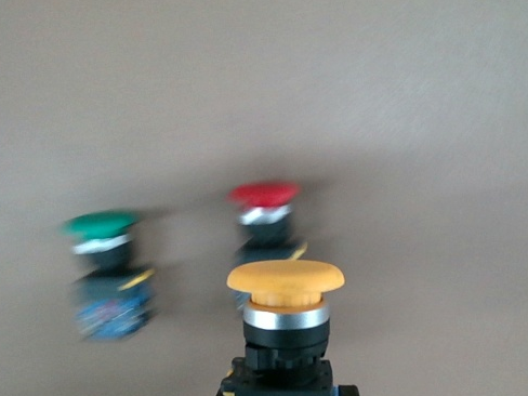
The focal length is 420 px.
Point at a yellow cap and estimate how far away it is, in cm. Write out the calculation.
Position in the image: (280, 285)
Edges: (227, 284), (343, 284)
Size in pixels = 343 - 227 = 116 px
Real size ~ 3.8 cm
Distance = focal length * real size / size in pixels = 420 * 3.8 / 116 = 13.8 cm
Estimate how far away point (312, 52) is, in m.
0.253
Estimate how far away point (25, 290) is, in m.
0.300
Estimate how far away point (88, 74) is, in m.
0.261
